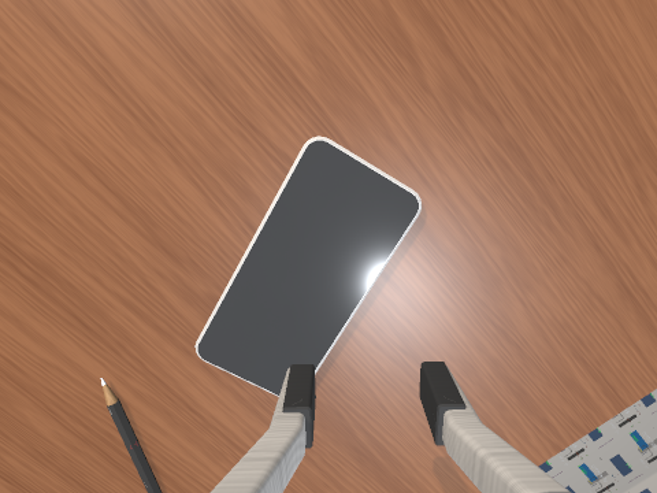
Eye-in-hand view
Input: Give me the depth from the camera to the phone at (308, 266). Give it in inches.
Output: roughly 8.9 inches
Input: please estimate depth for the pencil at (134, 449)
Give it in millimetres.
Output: roughly 262 millimetres
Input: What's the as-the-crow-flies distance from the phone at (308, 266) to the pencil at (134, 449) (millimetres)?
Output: roughly 178 millimetres
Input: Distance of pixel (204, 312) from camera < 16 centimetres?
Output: no
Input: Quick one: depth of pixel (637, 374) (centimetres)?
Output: roughly 25.8 centimetres
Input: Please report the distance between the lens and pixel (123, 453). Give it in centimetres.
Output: roughly 27.2 centimetres
